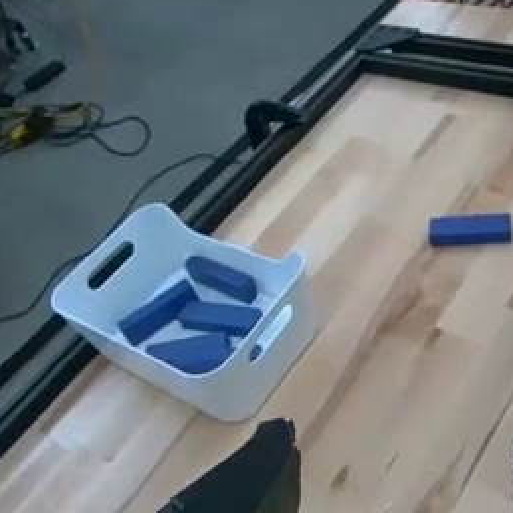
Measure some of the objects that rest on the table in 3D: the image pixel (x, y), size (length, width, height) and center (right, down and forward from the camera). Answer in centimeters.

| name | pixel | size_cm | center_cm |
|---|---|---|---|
| white plastic bin | [147, 252] | [20.7, 15.5, 7.8] | [-5.6, 4.8, 56.7] |

